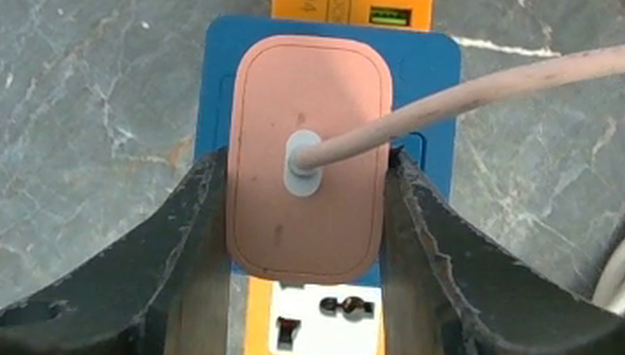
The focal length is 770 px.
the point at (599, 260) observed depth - 275 millimetres
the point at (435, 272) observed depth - 89 millimetres
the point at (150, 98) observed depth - 262 millimetres
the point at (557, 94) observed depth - 265 millimetres
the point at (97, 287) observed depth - 85 millimetres
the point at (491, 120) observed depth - 266 millimetres
